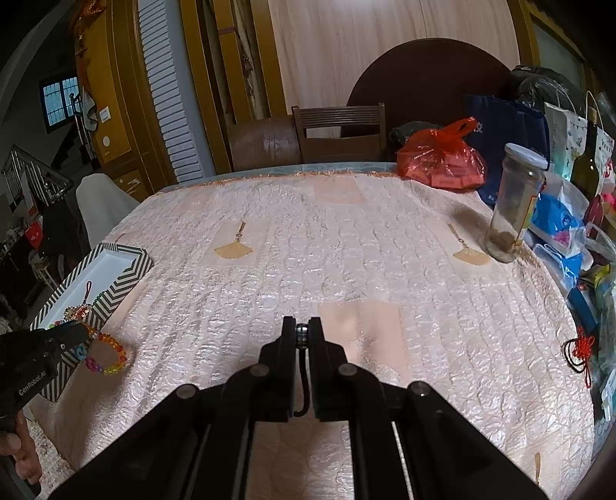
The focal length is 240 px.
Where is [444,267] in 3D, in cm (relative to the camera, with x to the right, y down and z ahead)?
(20.4, 0.6, 28.3)

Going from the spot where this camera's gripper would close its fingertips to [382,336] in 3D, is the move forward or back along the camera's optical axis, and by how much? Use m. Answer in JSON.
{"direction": "forward", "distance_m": 0.096}

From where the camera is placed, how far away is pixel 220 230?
0.43 meters

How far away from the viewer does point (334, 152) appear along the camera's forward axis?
2.953 feet

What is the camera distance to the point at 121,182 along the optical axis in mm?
1090

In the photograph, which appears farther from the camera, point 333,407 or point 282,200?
point 282,200

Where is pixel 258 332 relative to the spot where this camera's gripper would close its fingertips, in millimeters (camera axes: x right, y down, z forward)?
(-45, 41, 124)

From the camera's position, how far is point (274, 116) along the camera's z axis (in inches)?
37.27

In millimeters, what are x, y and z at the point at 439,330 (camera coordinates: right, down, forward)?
(155, 73, 216)

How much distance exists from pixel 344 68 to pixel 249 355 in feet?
4.02

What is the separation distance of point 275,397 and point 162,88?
1.40 m

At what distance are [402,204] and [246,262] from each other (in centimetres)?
31.3

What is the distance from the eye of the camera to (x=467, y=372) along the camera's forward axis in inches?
6.78

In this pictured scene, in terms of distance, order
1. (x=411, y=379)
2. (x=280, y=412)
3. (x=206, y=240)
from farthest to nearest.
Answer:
(x=206, y=240), (x=411, y=379), (x=280, y=412)

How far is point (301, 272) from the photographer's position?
1.043ft

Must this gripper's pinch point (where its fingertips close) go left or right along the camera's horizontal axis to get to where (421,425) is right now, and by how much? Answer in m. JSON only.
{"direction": "right", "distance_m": 0.034}

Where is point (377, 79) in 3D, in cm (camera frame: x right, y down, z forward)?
(37.5, -85.6, 80.6)

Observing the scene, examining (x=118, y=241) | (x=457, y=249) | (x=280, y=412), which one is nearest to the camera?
(x=280, y=412)

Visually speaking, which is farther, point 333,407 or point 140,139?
point 140,139

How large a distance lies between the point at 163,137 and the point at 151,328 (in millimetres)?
1220

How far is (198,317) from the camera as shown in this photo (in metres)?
0.28

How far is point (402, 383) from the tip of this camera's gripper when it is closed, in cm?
13.4

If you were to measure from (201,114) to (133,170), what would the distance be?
1.728 ft

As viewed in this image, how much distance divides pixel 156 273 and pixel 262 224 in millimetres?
213

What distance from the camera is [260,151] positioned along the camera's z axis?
3.340 ft

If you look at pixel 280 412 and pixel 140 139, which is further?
pixel 140 139

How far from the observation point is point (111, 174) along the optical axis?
1051 mm
